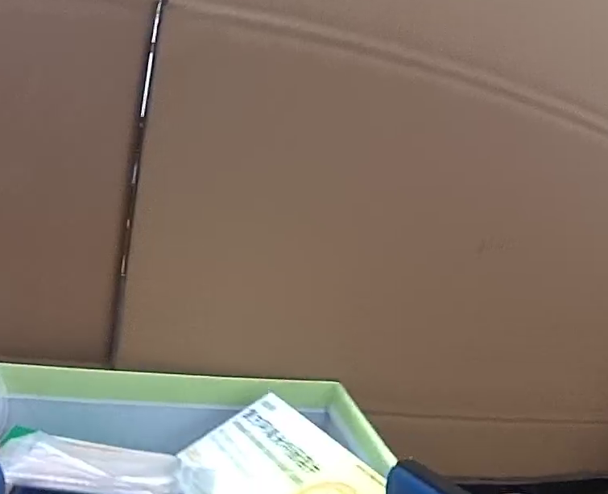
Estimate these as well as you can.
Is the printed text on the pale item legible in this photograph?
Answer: No, the printed text is too blurred to be read reliably.
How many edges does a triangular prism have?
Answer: A triangular prism has nine edges.
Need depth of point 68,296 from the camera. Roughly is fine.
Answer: 28 centimeters
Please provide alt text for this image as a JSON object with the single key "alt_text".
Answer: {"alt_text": "A green-rimmed container holding a printed white and yellow item and clear plastic wrapping, in front of brown cardboard."}
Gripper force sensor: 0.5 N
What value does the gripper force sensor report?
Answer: The gripper force sensor reports 0.5 N.
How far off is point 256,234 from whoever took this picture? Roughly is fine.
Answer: 29 centimeters
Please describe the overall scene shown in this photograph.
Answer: Brown, cardboard-like panels fill most of the view, with a dark, narrow gap running between two of them on the left. Along the bottom is part of a container with a light green rim, holding a white and yellow printed item and something in clear plastic. Dark blue and black parts are visible near the lower right edge.
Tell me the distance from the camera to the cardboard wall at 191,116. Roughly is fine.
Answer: 28 centimeters
